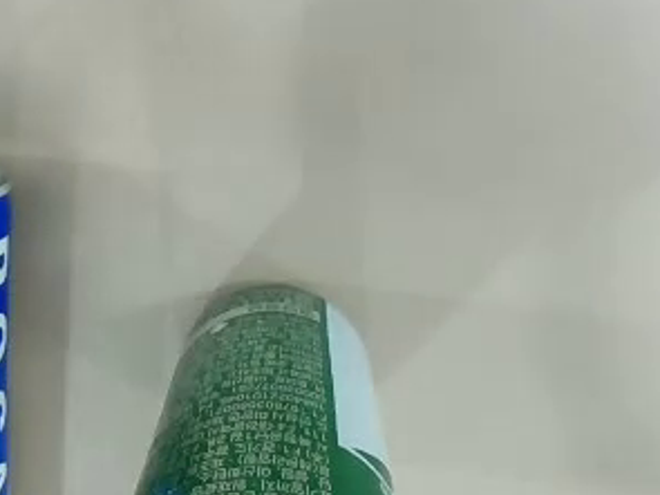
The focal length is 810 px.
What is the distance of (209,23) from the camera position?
0.196 meters

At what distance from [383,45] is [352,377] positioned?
82 mm

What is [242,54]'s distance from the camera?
0.199 m

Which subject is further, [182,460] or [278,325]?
[278,325]

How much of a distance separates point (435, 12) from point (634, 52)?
53mm

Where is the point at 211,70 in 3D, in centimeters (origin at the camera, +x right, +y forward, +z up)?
(-2.9, 20.0, 4.5)

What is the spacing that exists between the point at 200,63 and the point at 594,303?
12.2cm

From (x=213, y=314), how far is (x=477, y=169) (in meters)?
0.079

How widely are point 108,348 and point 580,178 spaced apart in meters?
0.136

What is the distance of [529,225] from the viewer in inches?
8.28

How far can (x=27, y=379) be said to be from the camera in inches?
8.74

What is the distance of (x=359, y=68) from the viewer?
200 millimetres

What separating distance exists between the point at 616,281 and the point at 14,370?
0.565 feet

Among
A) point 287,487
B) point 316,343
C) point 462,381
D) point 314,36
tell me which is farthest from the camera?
point 462,381

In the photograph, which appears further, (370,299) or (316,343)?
(370,299)

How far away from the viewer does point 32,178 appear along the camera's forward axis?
0.206 meters

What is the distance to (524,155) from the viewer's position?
20.5 centimetres

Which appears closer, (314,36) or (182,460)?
(182,460)

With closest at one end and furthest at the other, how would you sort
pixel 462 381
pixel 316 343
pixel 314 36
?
1. pixel 316 343
2. pixel 314 36
3. pixel 462 381

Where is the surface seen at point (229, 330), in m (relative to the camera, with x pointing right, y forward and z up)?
(-0.023, 0.183, -0.019)

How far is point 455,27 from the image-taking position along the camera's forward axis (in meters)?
0.197

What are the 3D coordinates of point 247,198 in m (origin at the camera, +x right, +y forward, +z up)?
(-0.021, 0.208, 0.013)

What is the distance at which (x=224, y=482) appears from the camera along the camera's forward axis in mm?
120
